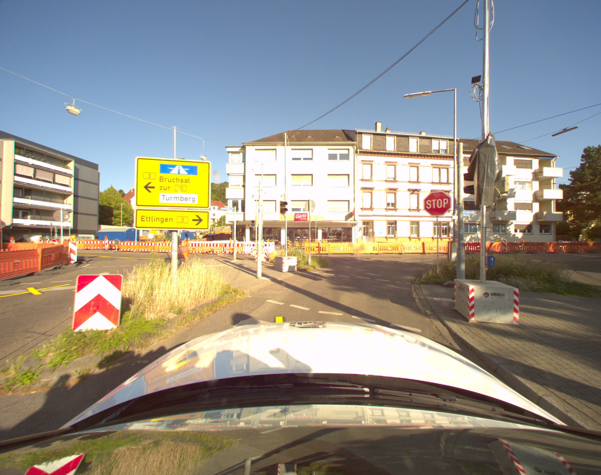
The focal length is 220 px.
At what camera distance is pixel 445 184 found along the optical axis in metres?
27.3

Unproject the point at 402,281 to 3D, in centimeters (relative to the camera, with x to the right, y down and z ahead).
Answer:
(342, 155, 785)

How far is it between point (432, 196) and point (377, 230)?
1822 cm

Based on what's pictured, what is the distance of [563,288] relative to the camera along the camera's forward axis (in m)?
6.17

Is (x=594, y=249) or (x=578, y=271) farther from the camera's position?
(x=594, y=249)

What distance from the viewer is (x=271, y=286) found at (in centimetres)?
674

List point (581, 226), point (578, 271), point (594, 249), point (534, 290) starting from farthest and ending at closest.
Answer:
point (581, 226)
point (594, 249)
point (578, 271)
point (534, 290)

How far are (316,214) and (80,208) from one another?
4058 cm

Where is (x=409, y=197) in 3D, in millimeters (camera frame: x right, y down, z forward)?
(12450, -4561, 26677)

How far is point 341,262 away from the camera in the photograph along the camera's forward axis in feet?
43.1

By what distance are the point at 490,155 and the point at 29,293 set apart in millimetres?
11326

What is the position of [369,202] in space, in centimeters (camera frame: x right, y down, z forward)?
(751, -384, 2623)

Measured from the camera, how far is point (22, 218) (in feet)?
99.2

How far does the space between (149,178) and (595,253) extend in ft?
112

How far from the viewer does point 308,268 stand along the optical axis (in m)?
10.0

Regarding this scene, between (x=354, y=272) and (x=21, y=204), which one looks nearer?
(x=354, y=272)

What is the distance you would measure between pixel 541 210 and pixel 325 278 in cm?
3877

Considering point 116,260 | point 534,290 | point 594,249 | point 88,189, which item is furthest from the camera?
point 88,189

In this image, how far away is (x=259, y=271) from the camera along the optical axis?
380 inches

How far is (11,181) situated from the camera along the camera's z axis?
28.2 meters

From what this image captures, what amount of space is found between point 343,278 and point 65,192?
46.4 metres

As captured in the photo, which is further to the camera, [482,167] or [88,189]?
[88,189]

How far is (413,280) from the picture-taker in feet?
26.4
